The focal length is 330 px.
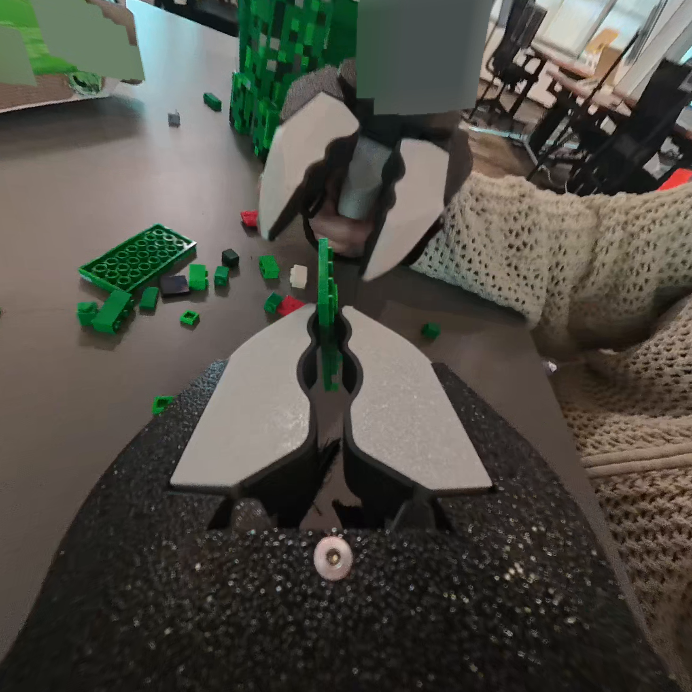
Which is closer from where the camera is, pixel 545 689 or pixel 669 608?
pixel 545 689

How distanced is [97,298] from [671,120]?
269.0cm

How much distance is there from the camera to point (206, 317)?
0.196 metres

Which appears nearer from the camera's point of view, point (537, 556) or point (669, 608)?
point (537, 556)

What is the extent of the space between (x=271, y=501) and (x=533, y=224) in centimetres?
30.1

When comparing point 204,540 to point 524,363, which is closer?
point 204,540

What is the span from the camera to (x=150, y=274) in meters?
0.192

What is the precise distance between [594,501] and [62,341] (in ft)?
1.022

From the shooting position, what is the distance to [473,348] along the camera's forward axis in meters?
0.259

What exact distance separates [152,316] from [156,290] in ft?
0.059

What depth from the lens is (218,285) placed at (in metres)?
0.213

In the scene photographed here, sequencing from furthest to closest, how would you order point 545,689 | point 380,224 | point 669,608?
point 669,608
point 380,224
point 545,689

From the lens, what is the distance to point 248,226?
260 mm

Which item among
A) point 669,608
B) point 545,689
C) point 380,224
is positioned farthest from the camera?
point 669,608

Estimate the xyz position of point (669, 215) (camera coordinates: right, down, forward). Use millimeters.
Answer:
(263, -108, 276)

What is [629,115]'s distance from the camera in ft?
7.206

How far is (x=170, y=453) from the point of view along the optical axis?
2.69 inches

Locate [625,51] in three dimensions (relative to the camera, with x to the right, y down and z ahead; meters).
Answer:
(1.770, -1.885, 2.089)

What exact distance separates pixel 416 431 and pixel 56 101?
388mm

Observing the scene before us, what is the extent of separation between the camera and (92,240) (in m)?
0.201

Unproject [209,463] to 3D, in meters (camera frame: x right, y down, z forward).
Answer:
(-0.028, 0.024, 0.067)

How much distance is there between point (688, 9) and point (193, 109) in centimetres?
687.3

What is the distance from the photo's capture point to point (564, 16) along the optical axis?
4.767m
